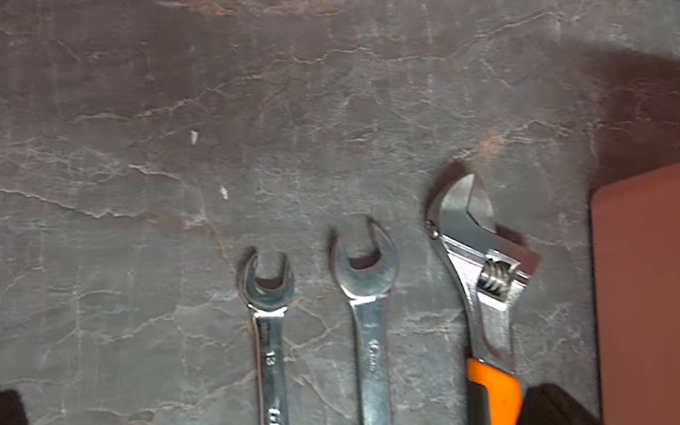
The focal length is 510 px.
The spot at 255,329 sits 9.7 inches from the camera.
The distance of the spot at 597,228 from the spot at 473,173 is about 2.9 inches.
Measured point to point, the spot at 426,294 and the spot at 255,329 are 3.4 inches apart.
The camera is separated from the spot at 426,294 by 10.7 inches.
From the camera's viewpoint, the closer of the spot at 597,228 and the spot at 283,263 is the spot at 283,263.
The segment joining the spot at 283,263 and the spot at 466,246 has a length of 3.5 inches.
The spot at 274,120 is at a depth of 10.0 inches.
